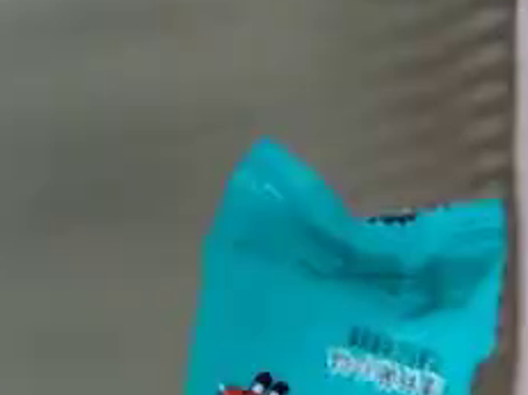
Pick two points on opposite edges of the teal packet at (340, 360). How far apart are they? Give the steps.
Actual size ≈ 4.3 cm
Endpoints: (197, 323), (466, 393)
Size in the image = √((466 - 197)² + (393 - 323)²) = 278 px
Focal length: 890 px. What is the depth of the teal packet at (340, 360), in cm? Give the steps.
Distance from the camera = focal length · actual size / size in the image = 890 · 4.3 / 278 = 13.8 cm
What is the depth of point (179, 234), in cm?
45.3
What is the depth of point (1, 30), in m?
0.428
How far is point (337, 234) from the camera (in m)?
0.139
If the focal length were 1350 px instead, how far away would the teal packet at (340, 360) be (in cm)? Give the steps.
Distance from the camera = focal length · actual size / size in the image = 1350 · 4.3 / 278 = 20.9 cm
